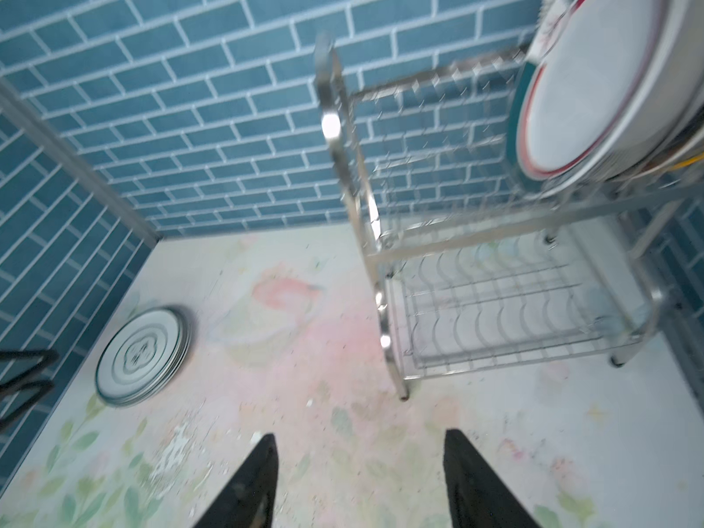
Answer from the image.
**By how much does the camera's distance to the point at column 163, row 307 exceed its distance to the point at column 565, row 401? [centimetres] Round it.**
24

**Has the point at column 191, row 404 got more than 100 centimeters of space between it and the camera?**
nope

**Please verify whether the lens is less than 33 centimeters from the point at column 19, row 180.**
nope

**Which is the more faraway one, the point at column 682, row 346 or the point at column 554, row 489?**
point at column 682, row 346

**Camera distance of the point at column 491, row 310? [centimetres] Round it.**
52

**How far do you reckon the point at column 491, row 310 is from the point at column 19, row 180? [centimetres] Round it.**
99

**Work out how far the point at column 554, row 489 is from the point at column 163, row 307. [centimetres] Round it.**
75

